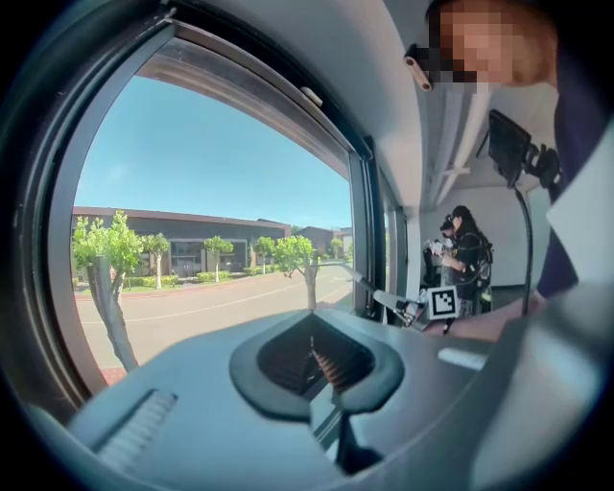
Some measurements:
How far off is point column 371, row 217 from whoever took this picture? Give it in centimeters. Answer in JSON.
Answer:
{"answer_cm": 57.3}
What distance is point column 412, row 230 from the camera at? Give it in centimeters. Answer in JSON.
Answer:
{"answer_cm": 219.0}
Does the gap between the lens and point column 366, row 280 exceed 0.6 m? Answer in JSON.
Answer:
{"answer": false}
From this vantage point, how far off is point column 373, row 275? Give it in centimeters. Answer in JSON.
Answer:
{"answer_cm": 56.8}
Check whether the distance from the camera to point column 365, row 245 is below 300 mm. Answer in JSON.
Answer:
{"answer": false}
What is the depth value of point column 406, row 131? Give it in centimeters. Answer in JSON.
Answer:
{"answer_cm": 49.2}
